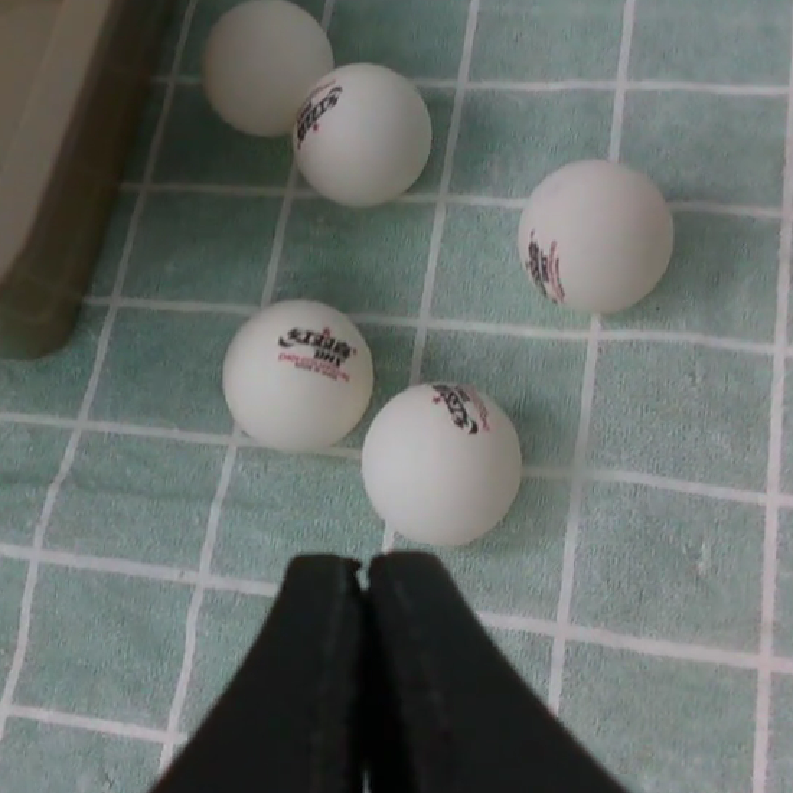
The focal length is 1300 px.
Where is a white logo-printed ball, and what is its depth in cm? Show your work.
Position in the image: (300, 366)
Edge pixels: (222, 376), (372, 376)
Size in the image = 372 − 222 = 150 px
True size ≈ 4.0 cm
Depth = focal length × true size / size in the image = 1300 × 4.0 / 150 = 34.7 cm
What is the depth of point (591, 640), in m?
0.325
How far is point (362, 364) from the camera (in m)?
0.345
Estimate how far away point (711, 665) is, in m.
0.318
